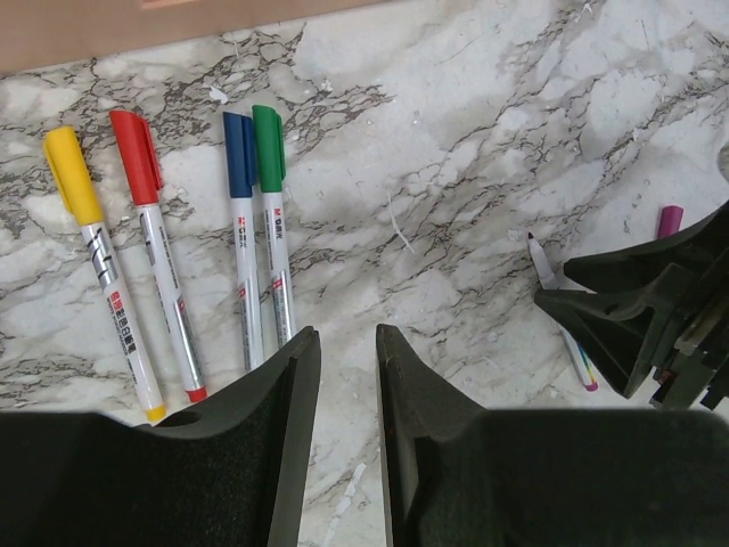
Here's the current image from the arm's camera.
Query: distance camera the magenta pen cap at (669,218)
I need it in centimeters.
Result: 33 cm
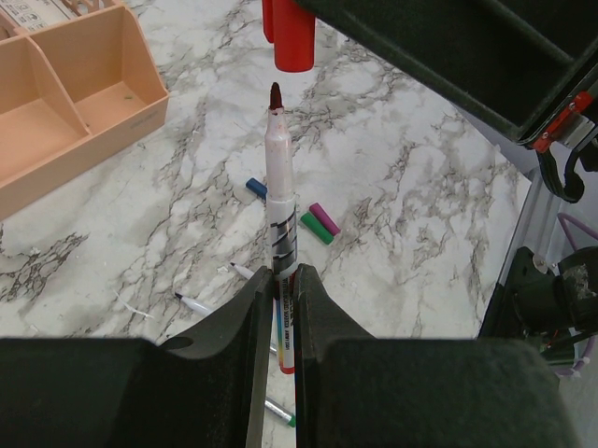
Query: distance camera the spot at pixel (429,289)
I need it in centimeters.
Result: 44 cm
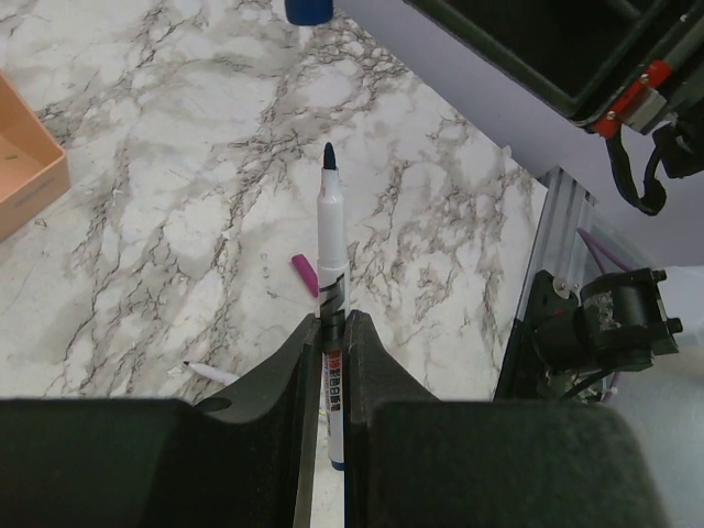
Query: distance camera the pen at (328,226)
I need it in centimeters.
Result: 13 cm
